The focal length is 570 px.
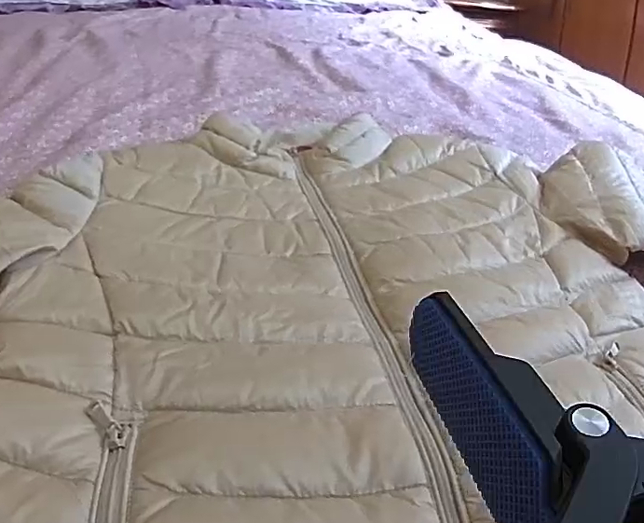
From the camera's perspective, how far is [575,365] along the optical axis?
29.2 centimetres

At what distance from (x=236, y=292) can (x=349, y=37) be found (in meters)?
0.960

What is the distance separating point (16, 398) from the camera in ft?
0.746

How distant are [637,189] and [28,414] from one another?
47.8 cm

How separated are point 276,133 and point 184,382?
0.340 m

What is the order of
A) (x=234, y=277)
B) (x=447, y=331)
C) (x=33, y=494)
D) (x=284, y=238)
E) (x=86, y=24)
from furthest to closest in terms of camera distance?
(x=86, y=24) > (x=284, y=238) > (x=234, y=277) > (x=33, y=494) > (x=447, y=331)

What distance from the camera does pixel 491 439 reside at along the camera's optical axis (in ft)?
0.290

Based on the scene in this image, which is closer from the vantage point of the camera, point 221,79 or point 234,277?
point 234,277

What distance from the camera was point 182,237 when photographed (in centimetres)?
37.1

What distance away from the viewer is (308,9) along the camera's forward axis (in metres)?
1.435

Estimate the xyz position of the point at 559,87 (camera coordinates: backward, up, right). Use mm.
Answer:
(-923, 280, 439)

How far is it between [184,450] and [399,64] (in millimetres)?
848

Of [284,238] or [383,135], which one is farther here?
[383,135]

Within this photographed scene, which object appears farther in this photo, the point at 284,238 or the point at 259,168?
the point at 259,168

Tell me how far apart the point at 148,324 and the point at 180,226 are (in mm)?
112

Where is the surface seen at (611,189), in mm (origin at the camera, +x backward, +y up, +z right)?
(-435, 46, 249)

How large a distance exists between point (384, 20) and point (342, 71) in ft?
2.197

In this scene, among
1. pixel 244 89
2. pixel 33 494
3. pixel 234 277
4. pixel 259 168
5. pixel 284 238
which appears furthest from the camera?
pixel 244 89

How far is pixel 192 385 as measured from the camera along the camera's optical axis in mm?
258

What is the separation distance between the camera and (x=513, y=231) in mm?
419

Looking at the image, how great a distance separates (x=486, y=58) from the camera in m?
1.104

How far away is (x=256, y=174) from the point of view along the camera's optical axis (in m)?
0.467

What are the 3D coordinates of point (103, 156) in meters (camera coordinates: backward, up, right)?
(-0.451, 0.088, -0.184)
